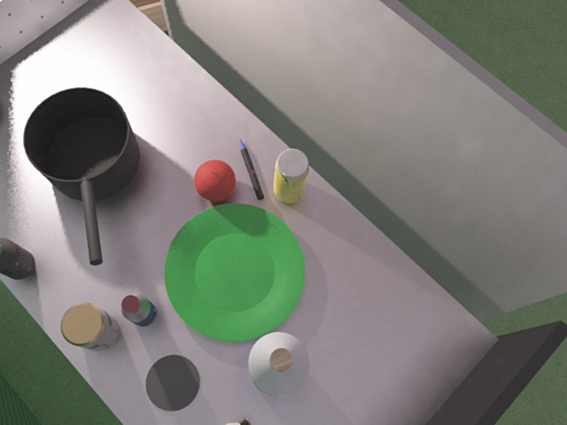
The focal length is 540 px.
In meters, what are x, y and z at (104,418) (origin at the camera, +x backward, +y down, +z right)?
(-1.544, 0.591, -0.515)

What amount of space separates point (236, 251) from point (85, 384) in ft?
2.684

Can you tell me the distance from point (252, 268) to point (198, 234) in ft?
0.421

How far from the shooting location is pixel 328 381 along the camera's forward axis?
1.004m

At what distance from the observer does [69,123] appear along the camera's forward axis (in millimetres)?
1137

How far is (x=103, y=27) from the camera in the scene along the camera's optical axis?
122.7 centimetres

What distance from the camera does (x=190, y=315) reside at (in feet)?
3.318

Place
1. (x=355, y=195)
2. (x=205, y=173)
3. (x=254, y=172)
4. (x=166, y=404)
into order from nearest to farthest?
(x=166, y=404) → (x=205, y=173) → (x=254, y=172) → (x=355, y=195)

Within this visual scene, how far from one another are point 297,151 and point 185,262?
0.999ft

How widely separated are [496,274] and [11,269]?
96.1cm

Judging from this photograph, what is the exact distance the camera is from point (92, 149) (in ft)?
3.692

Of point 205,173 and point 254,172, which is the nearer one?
point 205,173

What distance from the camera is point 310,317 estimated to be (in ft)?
3.411

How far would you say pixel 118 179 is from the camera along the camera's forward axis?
105.6cm

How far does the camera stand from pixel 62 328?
90.4 cm

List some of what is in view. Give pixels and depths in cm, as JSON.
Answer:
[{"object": "can", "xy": [89, 327], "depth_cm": 90.7}, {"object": "coaster", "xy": [173, 382], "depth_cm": 98.5}, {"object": "marker", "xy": [252, 172], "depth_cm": 111.4}, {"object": "plate", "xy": [234, 272], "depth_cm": 105.6}]

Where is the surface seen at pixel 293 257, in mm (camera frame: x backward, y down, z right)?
(-1057, 87, 19)
